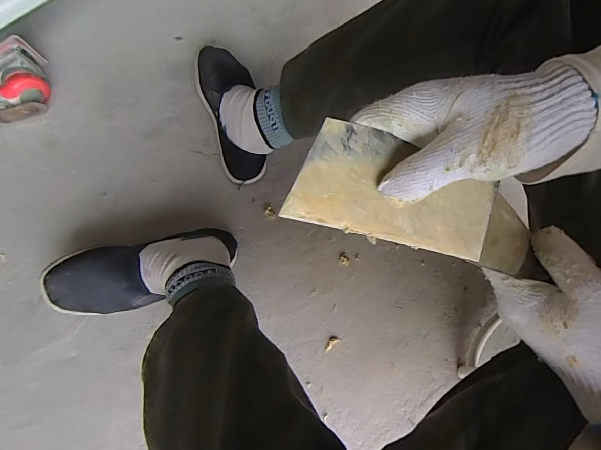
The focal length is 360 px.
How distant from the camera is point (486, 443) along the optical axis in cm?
24.8

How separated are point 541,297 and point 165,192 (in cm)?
54.3

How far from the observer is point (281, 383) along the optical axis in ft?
1.04

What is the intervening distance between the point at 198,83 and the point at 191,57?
116mm

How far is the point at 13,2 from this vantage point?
45.3 centimetres

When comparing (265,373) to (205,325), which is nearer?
(265,373)

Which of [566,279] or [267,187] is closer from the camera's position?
[566,279]

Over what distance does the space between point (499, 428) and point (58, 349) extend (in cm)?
56.6

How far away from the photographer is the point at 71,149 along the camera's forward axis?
0.64m

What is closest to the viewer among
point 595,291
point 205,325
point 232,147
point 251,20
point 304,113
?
point 595,291

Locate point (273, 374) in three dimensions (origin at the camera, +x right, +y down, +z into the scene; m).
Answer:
(-0.024, 0.136, 0.326)

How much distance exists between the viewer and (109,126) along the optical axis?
2.132ft

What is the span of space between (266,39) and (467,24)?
1.513ft

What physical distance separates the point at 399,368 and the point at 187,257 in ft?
1.09

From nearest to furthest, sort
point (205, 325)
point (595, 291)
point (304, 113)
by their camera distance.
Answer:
point (595, 291) < point (205, 325) < point (304, 113)

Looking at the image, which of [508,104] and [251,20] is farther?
[251,20]

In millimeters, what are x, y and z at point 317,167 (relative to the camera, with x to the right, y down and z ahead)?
(12, -40, 253)

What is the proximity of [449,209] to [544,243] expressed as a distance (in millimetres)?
87

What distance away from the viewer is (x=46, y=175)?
0.62 m

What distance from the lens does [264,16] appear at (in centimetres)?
73.3

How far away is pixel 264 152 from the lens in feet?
1.85

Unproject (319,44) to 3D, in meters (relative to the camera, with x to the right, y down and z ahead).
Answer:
(0.027, -0.253, 0.507)

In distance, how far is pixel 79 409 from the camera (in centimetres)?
50.7
